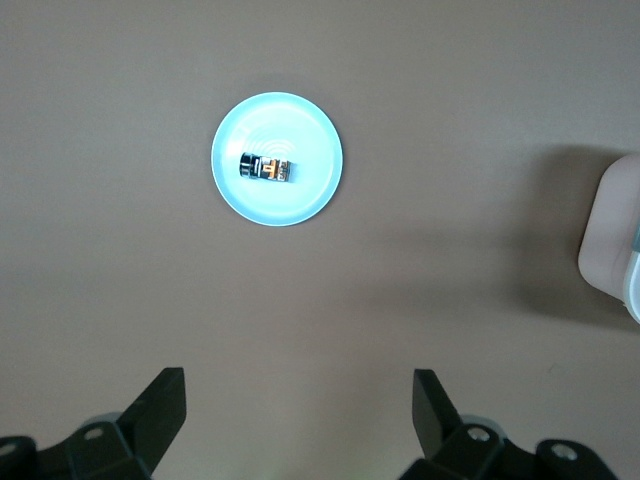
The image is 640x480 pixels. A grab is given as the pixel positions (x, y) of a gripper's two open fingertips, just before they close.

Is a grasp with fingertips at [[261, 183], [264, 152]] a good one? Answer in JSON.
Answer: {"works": true}

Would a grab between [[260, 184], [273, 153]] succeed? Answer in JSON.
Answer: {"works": true}

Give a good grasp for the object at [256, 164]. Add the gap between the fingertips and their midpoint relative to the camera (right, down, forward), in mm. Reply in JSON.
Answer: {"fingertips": [[264, 185], [268, 150]], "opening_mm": 50, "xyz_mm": [-81, -109, 555]}

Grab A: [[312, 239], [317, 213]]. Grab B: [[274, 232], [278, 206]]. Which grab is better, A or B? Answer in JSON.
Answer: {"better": "B", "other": "finger_hits_object"}

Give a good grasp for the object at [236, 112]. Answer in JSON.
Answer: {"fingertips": [[319, 178], [344, 179]]}

